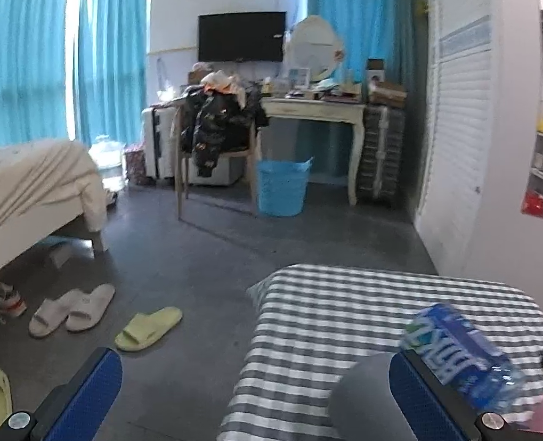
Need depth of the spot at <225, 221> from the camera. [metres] 1.914
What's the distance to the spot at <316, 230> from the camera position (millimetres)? 1837
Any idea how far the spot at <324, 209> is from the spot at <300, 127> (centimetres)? 75.6
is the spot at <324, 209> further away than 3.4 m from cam no
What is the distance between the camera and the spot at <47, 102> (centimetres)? 252.2
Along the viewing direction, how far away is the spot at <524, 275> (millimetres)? 1057
